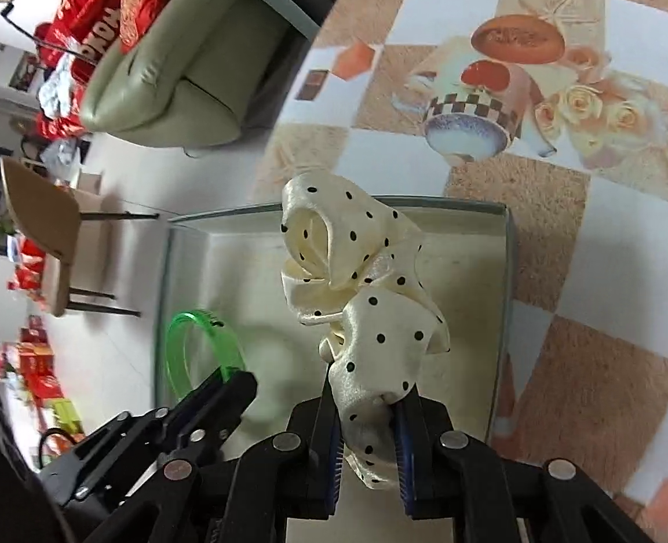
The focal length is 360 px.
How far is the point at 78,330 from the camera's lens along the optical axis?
2057 millimetres

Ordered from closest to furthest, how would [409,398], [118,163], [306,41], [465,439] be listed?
[465,439] → [409,398] → [306,41] → [118,163]

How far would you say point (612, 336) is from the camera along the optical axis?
0.110 meters

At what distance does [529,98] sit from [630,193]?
0.219ft

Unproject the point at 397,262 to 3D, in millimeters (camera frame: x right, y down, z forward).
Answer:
(19, -3, 105)

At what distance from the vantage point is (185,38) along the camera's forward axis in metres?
0.620

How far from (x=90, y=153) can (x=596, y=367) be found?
140.49 inches

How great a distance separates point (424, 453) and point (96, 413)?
8.131 feet

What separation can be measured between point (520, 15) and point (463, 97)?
0.229ft

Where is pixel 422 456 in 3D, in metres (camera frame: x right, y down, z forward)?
(0.019, 0.042, 0.071)

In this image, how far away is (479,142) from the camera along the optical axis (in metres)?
0.153

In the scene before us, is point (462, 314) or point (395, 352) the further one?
point (462, 314)

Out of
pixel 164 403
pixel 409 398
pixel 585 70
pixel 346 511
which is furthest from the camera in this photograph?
pixel 164 403

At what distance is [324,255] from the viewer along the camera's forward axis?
11.4cm

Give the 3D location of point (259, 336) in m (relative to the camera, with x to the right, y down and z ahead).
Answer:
(-0.045, 0.038, 0.206)

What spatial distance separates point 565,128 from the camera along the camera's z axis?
129 mm

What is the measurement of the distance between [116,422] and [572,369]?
8.76 inches

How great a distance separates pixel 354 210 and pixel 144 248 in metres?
1.654

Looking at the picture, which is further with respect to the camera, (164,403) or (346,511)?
(164,403)

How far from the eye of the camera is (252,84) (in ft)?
2.962

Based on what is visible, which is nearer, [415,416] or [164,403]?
[415,416]

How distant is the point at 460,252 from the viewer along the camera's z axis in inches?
5.81

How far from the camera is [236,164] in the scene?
1.165m
